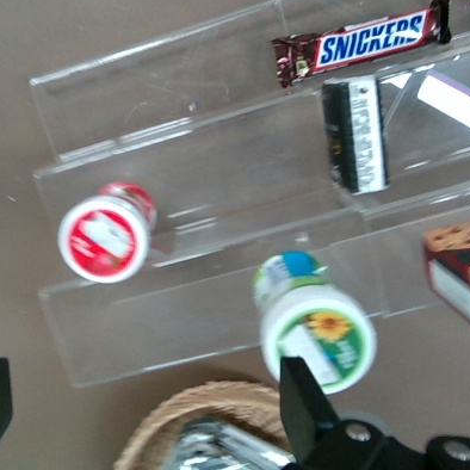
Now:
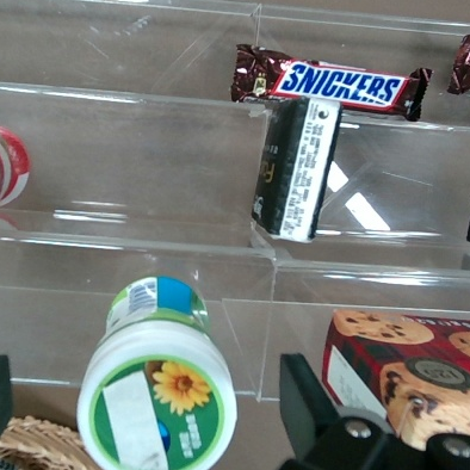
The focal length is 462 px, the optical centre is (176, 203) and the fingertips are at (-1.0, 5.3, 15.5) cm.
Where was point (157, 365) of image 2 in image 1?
[308, 317]
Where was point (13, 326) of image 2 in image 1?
[190, 320]
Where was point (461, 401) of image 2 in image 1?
out of view
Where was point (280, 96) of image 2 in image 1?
[322, 69]
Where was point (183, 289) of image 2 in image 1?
[302, 257]
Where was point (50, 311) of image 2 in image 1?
[211, 302]
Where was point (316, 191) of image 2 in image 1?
[378, 149]
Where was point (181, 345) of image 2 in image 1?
[319, 300]
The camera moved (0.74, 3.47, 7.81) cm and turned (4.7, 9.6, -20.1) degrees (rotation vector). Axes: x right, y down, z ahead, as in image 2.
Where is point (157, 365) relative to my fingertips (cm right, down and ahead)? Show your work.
Same point in image 1: (308, 317)
Lens distortion: small
Without the rotation = (308, 317) rotated by (-4.7, -9.6, 20.1) degrees = (178, 379)
Parallax in x = 178 − 157 = 21 px
Pixels from centre = 178 − 176 = 2 px
Depth = (focal length × move right − pixels from centre × move ahead) ÷ parallax = (462 × 0.74 − 2 × 7.81) ÷ 21 = (341.88 − 15.62) ÷ 21 = 326.26 ÷ 21 = 15.5 cm
Right of the camera = (x − centre x) × depth ÷ focal length = (157 − 176) × 15.5 ÷ 462 = -0.6 cm
Down from the camera = (y − centre y) × depth ÷ focal length = (365 − 203) × 15.5 ÷ 462 = 5.4 cm
Offset = (right, down, depth) − fingertips = (-0.6, 5.4, 15.5) − (-1.0, 5.3, 15.5) = (0.4, 0.1, 0.0) cm
Between the fingers? yes
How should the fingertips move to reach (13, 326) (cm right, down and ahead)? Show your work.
Same point in image 1: (190, 320)
Lens distortion: small
Without the rotation = (190, 320) rotated by (-4.7, -9.6, 20.1) degrees = (63, 347)
Parallax in x = 63 − 13 = 50 px
Pixels from centre = 63 − 176 = -113 px
Depth = (focal length × move right − pixels from centre × move ahead) ÷ parallax = (462 × 0.74 − (-113) × 7.81) ÷ 50 = (341.88 − (-882.53)) ÷ 50 = 1224.41 ÷ 50 = 24.5 cm
Right of the camera = (x − centre x) × depth ÷ focal length = (13 − 176) × 24.5 ÷ 462 = -8.6 cm
Down from the camera = (y − centre y) × depth ÷ focal length = (326 − 203) × 24.5 ÷ 462 = 6.5 cm
Offset = (right, down, depth) − fingertips = (-8.6, 6.5, 24.5) − (-1.0, 5.3, 15.5) = (-7.6, 1.2, 9.0) cm
Between the fingers? no
